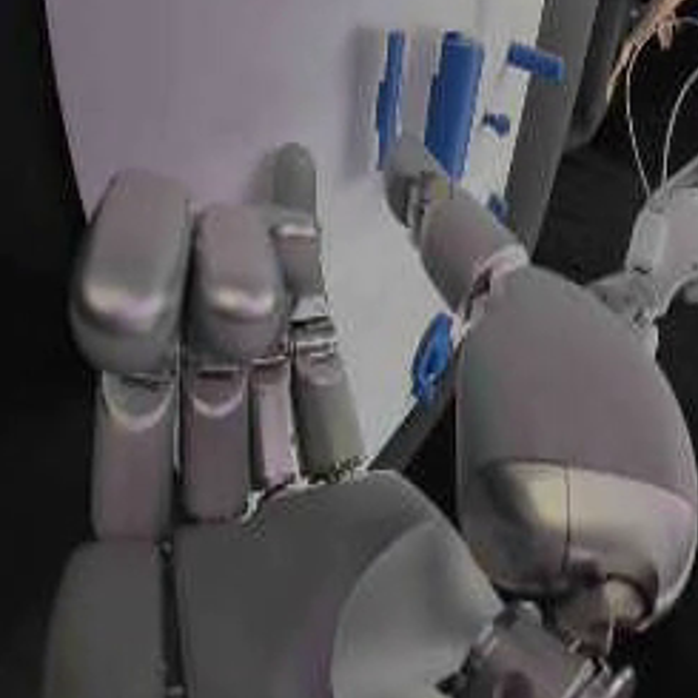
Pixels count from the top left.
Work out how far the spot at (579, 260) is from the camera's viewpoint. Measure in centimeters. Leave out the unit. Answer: 164.7
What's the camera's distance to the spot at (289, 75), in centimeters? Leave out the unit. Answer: 11.6
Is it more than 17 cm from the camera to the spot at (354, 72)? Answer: Nope
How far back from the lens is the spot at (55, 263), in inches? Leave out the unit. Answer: 3.6
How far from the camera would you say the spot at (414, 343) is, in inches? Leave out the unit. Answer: 13.2
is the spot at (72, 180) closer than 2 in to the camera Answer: Nope
